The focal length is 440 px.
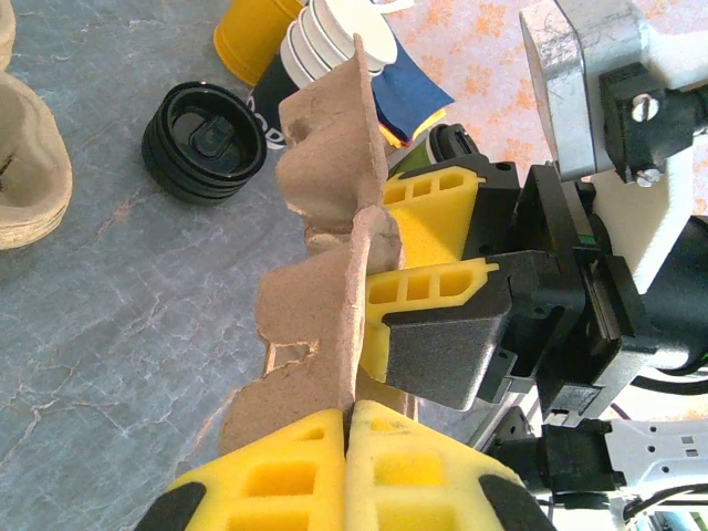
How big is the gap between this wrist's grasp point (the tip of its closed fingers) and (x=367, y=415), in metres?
0.01

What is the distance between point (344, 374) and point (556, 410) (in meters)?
0.09

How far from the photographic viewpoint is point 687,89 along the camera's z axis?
0.10 meters

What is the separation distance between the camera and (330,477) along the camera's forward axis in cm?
6.3

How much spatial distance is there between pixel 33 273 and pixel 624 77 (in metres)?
0.33

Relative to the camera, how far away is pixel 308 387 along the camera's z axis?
0.11m

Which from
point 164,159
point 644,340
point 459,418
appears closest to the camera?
point 644,340

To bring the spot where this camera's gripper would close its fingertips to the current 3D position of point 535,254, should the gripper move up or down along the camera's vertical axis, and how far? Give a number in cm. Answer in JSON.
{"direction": "up", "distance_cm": 3.8}

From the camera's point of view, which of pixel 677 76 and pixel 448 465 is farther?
pixel 677 76

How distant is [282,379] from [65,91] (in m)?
0.35

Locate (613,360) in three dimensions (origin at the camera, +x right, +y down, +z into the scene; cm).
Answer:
(7.4, 2.6, 12.0)

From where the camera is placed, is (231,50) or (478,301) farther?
(231,50)

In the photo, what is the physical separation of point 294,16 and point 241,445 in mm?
423

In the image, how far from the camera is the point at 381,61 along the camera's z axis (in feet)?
1.24

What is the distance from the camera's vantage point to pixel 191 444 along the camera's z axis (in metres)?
0.31

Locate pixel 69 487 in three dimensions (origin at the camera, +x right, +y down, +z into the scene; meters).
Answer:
(-0.167, 0.132, 0.257)

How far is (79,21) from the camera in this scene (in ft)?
1.24

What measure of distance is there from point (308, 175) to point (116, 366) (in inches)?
8.87

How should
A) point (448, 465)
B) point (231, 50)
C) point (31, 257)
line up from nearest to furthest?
point (448, 465), point (31, 257), point (231, 50)

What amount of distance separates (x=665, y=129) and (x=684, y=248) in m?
0.07

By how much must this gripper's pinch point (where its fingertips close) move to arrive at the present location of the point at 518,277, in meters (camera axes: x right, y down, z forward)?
(0.050, -0.032, 0.037)

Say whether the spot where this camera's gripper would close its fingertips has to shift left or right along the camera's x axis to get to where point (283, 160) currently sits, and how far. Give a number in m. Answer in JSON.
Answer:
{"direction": "left", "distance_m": 0.027}

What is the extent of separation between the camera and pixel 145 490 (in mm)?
283

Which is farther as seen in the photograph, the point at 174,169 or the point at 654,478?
the point at 654,478

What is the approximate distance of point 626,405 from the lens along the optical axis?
717 mm

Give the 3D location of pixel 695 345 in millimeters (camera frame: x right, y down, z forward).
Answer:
(116, 27, 145)

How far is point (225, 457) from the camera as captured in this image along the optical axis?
69 mm
